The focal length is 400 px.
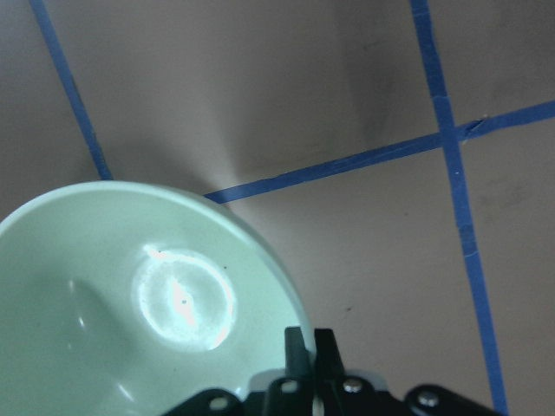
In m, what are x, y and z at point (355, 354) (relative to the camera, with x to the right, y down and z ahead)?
(0.060, 0.116, 0.318)

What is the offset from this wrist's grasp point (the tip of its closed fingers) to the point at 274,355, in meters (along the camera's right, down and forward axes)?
(-0.014, 0.015, 0.039)

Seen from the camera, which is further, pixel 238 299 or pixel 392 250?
pixel 392 250

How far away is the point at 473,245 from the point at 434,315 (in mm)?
60

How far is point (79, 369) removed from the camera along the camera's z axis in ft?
0.625

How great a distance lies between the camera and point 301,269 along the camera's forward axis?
305 mm

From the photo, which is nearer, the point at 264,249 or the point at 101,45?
the point at 264,249

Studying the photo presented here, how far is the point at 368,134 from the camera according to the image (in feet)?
0.879

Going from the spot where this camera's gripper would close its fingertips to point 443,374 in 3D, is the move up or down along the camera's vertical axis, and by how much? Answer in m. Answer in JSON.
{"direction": "down", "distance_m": 0.071}

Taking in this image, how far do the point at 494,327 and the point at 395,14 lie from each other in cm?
22.7

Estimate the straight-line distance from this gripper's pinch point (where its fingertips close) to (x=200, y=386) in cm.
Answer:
8.2

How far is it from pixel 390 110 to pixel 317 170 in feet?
0.202

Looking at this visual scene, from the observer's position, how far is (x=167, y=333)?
0.709 feet

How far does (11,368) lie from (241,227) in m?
0.113

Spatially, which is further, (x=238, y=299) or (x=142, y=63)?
(x=142, y=63)

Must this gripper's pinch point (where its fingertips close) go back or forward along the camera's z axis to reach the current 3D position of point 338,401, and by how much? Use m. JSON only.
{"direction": "back", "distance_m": 0.053}

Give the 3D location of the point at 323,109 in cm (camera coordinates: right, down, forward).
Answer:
(3.0, -6.5, 26.8)

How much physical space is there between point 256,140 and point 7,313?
0.578 feet

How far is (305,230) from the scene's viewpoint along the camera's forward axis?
0.295 m

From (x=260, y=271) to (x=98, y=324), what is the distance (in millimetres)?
85

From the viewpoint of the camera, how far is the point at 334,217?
0.288 metres

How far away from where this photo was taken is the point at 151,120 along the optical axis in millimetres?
290

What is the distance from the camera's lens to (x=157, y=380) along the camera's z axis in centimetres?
20.7

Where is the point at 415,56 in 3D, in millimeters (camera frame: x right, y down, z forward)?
(85, -94, 250)

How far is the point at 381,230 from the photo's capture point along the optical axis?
28.5 cm

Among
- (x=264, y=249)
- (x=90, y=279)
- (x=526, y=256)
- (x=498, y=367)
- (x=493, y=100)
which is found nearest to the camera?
(x=264, y=249)

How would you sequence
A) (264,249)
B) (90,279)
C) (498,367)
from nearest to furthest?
(264,249), (90,279), (498,367)
